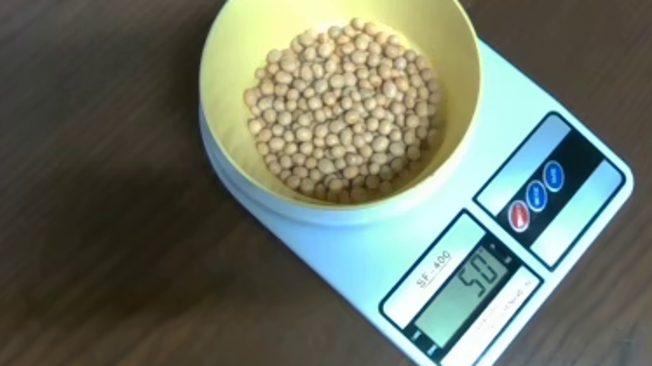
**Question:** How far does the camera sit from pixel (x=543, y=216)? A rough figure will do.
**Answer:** About 28 cm

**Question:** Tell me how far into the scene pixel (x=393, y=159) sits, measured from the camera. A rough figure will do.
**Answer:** About 27 cm

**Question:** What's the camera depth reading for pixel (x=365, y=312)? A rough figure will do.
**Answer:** About 27 cm

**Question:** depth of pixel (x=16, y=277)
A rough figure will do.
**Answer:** About 32 cm

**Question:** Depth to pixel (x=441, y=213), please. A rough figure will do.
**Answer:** About 28 cm

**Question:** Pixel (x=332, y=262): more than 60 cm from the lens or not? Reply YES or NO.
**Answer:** NO

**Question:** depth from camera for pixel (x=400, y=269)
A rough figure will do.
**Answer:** About 28 cm

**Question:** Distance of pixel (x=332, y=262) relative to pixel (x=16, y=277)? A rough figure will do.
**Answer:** About 17 cm

